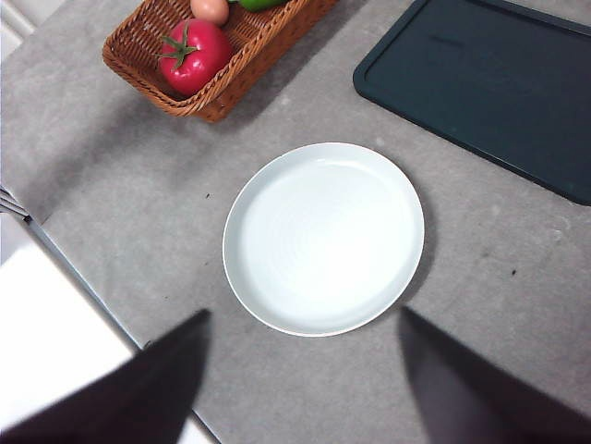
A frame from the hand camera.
**Relative to the hand, does the dark tray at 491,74 fall on the left or right? Answer in a sentence.**
From the hand's current position, the dark tray is to the right.

**in gripper frame, up/down to the tomato at 196,50 in cm? Answer in a sentence.**
According to the wrist camera, the tomato at 196,50 sits relative to the claw's center line at 8.0 centimetres up.

**As the gripper's camera sees it, which way, up or down, to aim at the dark tray? Answer in a sentence.**
In this camera frame, the fingers aim at the dark tray once they move up.

**Sideways move to line up with the round white plate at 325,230, please. [cm] Answer in a sentence.**
Laterally, the round white plate lies away from the gripper tips by 2.1 centimetres right.

**What is the remaining forward travel for the fingers to reach the round white plate in cm? Answer in a sentence.**
In the gripper's forward direction, the gap from the tips to the round white plate measures 25.3 centimetres.

**In gripper-forward terms, how far away is the dark tray from the tips in cm? Answer in a sentence.**
In the pointing direction, the distance still to close between the jaws and the dark tray is 32.0 centimetres.

